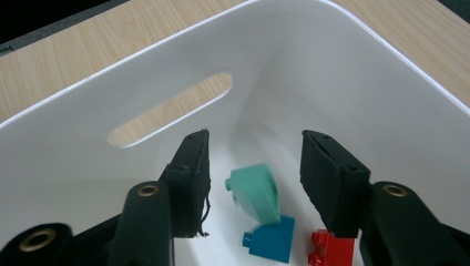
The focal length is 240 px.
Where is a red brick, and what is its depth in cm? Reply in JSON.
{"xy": [330, 246], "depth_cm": 17.0}
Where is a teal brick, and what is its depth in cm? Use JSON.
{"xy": [272, 236], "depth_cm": 17.6}
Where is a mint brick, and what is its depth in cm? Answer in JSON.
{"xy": [255, 193], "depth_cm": 17.1}
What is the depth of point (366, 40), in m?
0.103
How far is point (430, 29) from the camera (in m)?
0.283
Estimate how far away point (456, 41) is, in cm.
27.4
